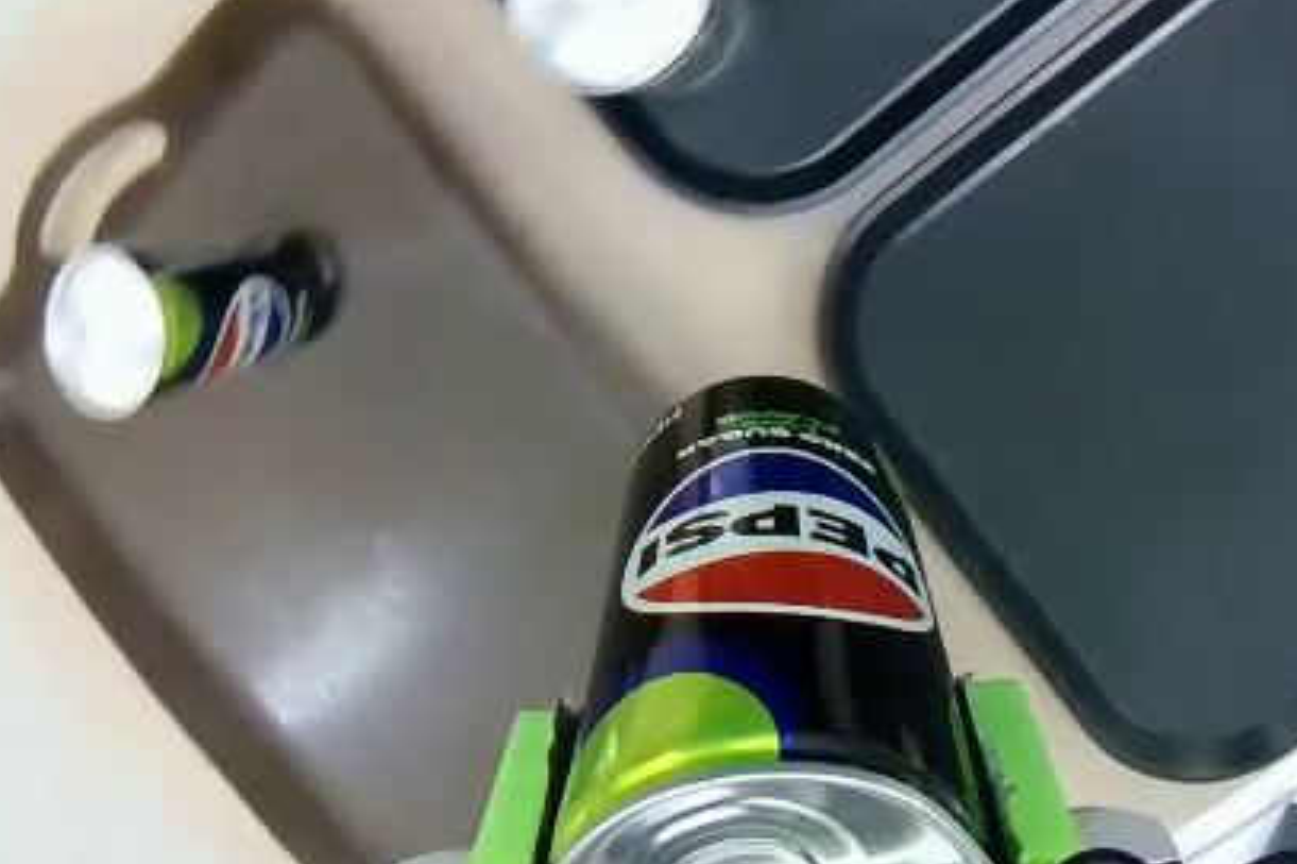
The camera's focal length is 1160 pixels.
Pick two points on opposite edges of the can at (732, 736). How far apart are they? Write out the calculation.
Actual span ≈ 4.7 cm
Endpoints: (568, 774), (954, 687)
Apparent span = sqrt((954 - 568)^2 + (774 - 687)^2) = 396 px
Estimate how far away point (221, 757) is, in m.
0.491
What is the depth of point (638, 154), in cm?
40.2
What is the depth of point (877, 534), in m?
0.164
